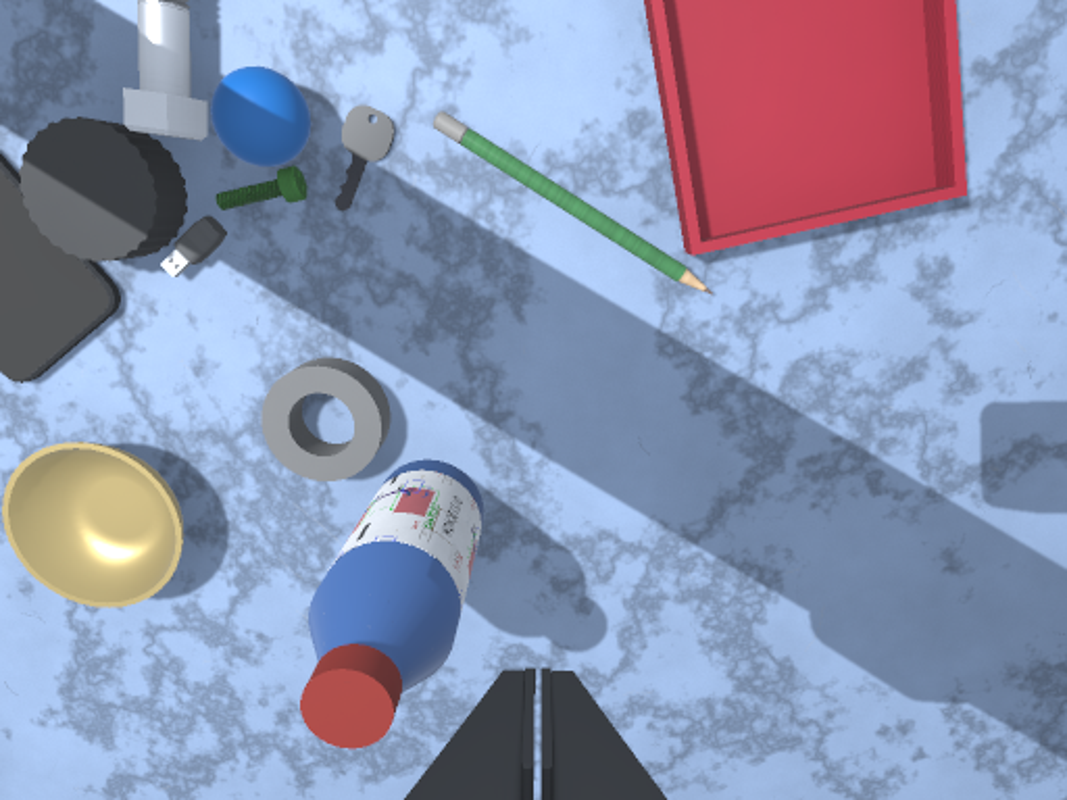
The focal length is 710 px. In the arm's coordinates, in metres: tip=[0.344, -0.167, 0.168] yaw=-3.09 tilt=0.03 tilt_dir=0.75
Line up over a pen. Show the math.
Pen: pixel (565, 201)
Spot straight below the gripper: (553, 354)
Offset right in the image ≈ 0.005 m
Offset up in the image ≈ 0.072 m
Image right, in the arm's axes = (cos(yaw), sin(yaw)) = (cos(-3.09), sin(-3.09)) = (-0.999, -0.052)
Image up, in the arm's axes = (-sin(yaw), cos(yaw)) = (0.052, -0.999)
Move = offset right × image right + offset up × image up = 0.005 × (-0.999, -0.052) + 0.072 × (0.052, -0.999) = (-0.001, -0.072) m
New position = tip + move = (0.344, -0.167) + (-0.001, -0.072) = (0.343, -0.239) m
Distance to move = √((-0.001)² + (-0.072)²) = 0.072 m
Lined up already (within 0.02 m)? 0.072 ≥ 0.02, so no
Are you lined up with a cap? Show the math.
Cap: pixel (103, 190)
Spot straight below the gripper: (553, 354)
Offset right in the image ≈ -0.194 m
Offset up in the image ≈ 0.074 m
Image right, in the arm's axes = (cos(yaw), sin(yaw)) = (cos(-3.09), sin(-3.09)) = (-0.999, -0.052)
Image up, in the arm's axes = (-sin(yaw), cos(yaw)) = (0.052, -0.999)
Move = offset right × image right + offset up × image up = -0.194 × (-0.999, -0.052) + 0.074 × (0.052, -0.999) = (0.198, -0.064) m
New position = tip + move = (0.344, -0.167) + (0.198, -0.064) = (0.542, -0.231) m
Distance to move = √(0.198² + (-0.064)²) = 0.208 m
Lined up (within 0.02 m)? 0.208 ≥ 0.02, so no
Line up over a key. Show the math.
Key: pixel (363, 146)
Spot straight below the gripper: (553, 354)
Offset right in the image ≈ -0.087 m
Offset up in the image ≈ 0.095 m
Image right, in the arm's axes = (cos(yaw), sin(yaw)) = (cos(-3.09), sin(-3.09)) = (-0.999, -0.052)
Image up, in the arm's axes = (-sin(yaw), cos(yaw)) = (0.052, -0.999)
Move = offset right × image right + offset up × image up = -0.087 × (-0.999, -0.052) + 0.095 × (0.052, -0.999) = (0.092, -0.090) m
New position = tip + move = (0.344, -0.167) + (0.092, -0.090) = (0.436, -0.257) m
Distance to move = √(0.092² + (-0.090)²) = 0.129 m
Lined up already (within 0.02 m)? 0.129 ≥ 0.02, so no
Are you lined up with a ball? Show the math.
Ball: pixel (261, 115)
Spot straight below the gripper: (553, 354)
Offset right in the image ≈ -0.118 m
Offset up in the image ≈ 0.103 m
Image right, in the arm's axes = (cos(yaw), sin(yaw)) = (cos(-3.09), sin(-3.09)) = (-0.999, -0.052)
Image up, in the arm's axes = (-sin(yaw), cos(yaw)) = (0.052, -0.999)
Move = offset right × image right + offset up × image up = -0.118 × (-0.999, -0.052) + 0.103 × (0.052, -0.999) = (0.123, -0.097) m
New position = tip + move = (0.344, -0.167) + (0.123, -0.097) = (0.467, -0.264) m
Distance to move = √(0.123² + (-0.097)²) = 0.157 m
Lined up (within 0.02 m)? 0.157 ≥ 0.02, so no
